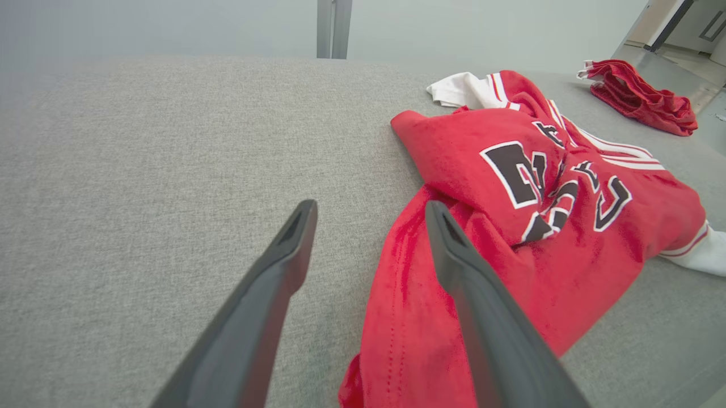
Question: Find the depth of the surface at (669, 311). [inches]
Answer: about 7.6 in

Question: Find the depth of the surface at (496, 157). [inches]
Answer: about 6.8 in

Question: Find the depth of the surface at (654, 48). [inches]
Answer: about 123.1 in

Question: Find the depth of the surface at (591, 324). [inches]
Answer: about 6.0 in

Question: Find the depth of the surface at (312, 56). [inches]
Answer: about 26.7 in

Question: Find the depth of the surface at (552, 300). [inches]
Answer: about 6.4 in

